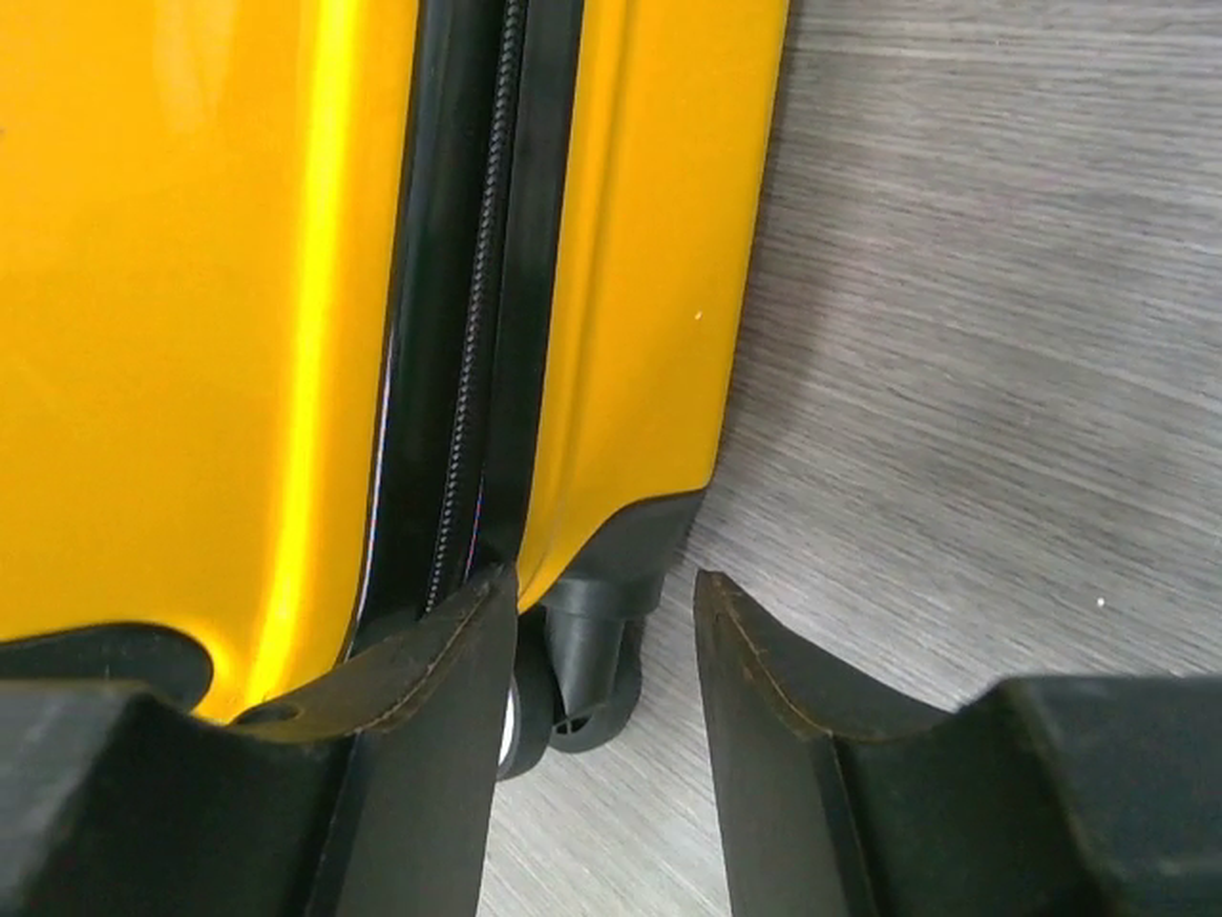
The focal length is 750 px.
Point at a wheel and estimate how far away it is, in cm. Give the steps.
Pixel: (531, 707)
Endpoints: (521, 772), (544, 636)
Span in the image = sqrt((544 - 521)^2 + (772 - 636)^2) = 138 px
Actual span ≈ 4.2 cm
Depth = focal length * actual span / span in the image = 750 * 4.2 / 138 = 22.8 cm
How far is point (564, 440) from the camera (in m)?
0.161
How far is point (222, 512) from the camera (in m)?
0.114
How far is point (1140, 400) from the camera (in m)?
0.168
